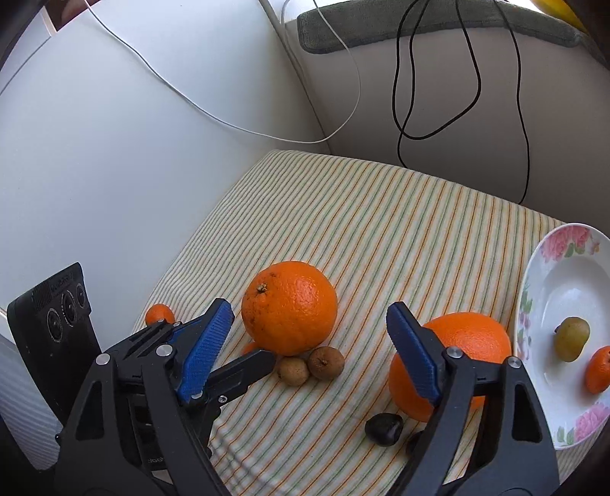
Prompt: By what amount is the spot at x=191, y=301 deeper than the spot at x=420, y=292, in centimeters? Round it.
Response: Just about 8 cm.

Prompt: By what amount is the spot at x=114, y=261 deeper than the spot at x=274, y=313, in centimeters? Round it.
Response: Just about 9 cm.

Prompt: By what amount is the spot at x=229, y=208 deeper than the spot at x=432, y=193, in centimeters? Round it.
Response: Just about 11 cm.

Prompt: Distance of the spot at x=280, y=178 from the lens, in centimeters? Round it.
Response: 30 cm or so.

